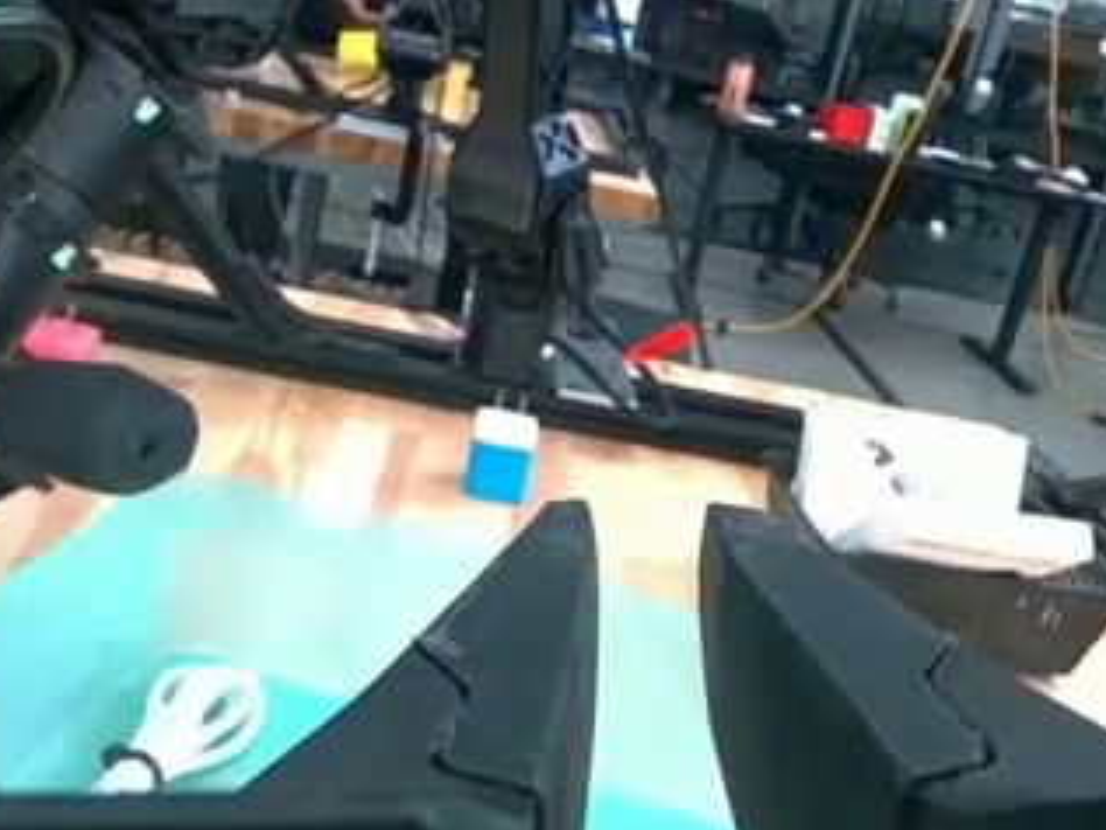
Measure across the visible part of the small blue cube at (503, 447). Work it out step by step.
Physical size ≈ 4.5 cm
Edges: (494, 498), (510, 412)
Size in the image = √((510 - 494)² + (498 - 412)²) = 87 px
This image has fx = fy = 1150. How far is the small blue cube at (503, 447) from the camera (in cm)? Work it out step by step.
Distance from the camera = focal length · physical size / size in the image = 1150 · 4.5 / 87 = 59.5 cm
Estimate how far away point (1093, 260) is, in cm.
459.1
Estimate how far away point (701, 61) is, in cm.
440.4
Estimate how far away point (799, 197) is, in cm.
443.2
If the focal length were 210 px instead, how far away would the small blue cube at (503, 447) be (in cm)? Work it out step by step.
Distance from the camera = focal length · physical size / size in the image = 210 · 4.5 / 87 = 10.9 cm
